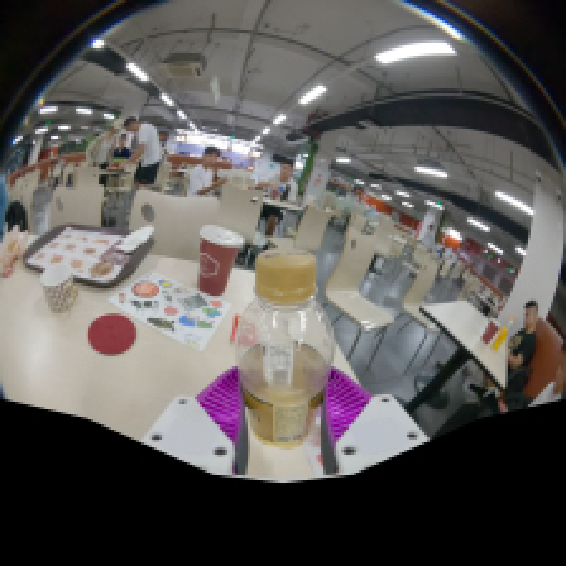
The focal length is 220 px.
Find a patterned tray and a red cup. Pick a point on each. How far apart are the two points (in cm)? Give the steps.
Patterned tray: pixel (173, 309), depth ≈ 35.9 cm
Red cup: pixel (221, 258), depth ≈ 39.9 cm
Offset across the image ≈ 12.3 cm
Depth offset = 39.9 - 35.9 = 4.0 cm
Straight-line distance = √(offset across the image² + depth offset²) = √(12.3² + 4.0²) = 12.9 cm
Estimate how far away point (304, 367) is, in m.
0.092
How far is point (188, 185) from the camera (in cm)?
220.4
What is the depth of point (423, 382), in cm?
150.6
